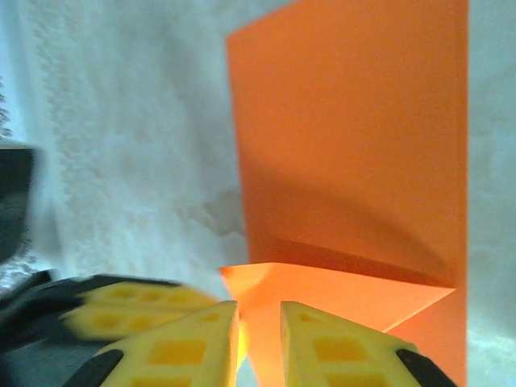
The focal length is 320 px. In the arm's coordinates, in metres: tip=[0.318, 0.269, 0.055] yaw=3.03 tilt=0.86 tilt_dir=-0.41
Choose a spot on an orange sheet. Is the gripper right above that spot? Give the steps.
Orange sheet: at (350, 89)
Where the gripper would land: (348, 269)
Gap right in the picture ≈ -0.004 m
Gap up in the picture ≈ 0.067 m
Picture right, in the arm's axes = (cos(yaw), sin(yaw)) = (cos(3.03), sin(3.03)) = (-0.994, 0.111)
Picture up, in the arm's axes = (-sin(yaw), cos(yaw)) = (-0.111, -0.994)
Move = gap right · picture right + gap up · picture up = -0.004 · (-0.994, 0.111) + 0.067 · (-0.111, -0.994) = (-0.003, -0.067) m
Target = tip + move = (0.318, 0.269) + (-0.003, -0.067) = (0.315, 0.202) m
Length of the move = √((-0.003)² + (-0.067)²) = 0.067 m
Lined up (within 0.02 m)? 0.067 ≥ 0.02, so no
